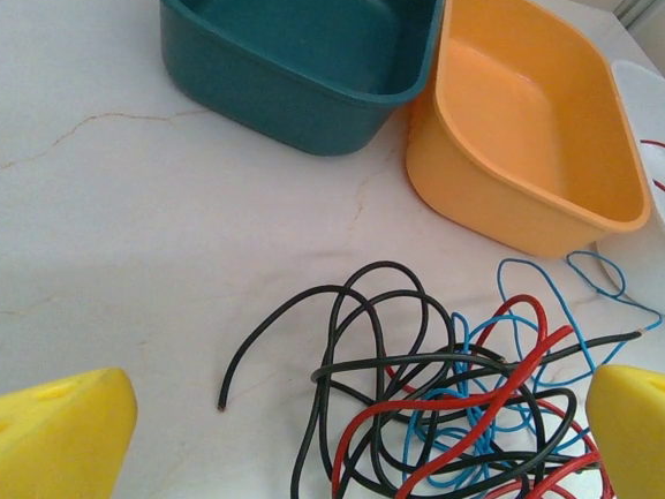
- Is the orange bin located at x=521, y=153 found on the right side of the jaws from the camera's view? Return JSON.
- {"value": true}
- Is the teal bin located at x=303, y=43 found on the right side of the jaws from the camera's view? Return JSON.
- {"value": false}
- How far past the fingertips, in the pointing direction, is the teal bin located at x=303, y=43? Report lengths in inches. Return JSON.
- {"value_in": 11.8}
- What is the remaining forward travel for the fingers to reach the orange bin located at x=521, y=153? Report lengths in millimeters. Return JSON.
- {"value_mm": 298}
